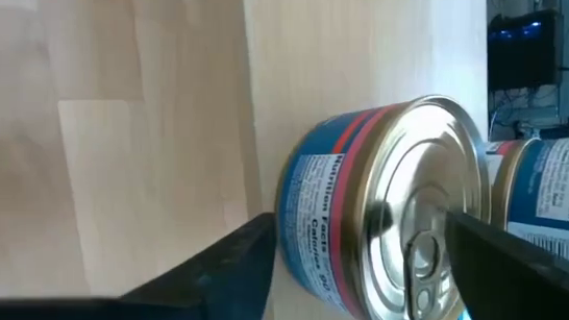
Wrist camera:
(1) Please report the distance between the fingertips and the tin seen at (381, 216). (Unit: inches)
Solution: 0.6
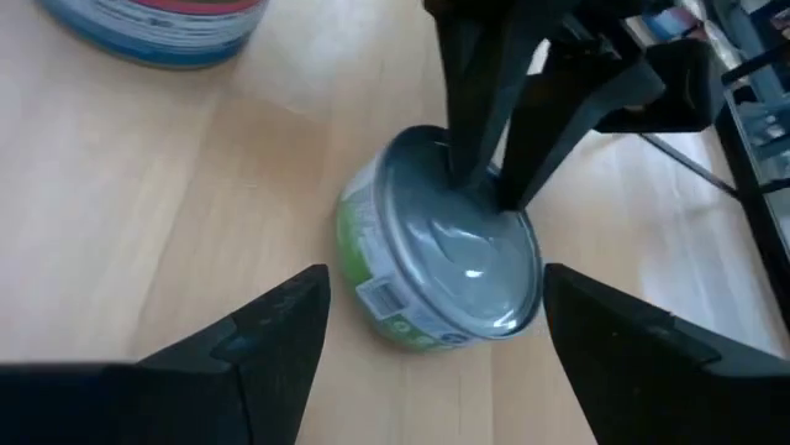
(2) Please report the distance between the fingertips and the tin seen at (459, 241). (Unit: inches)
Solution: 1.7
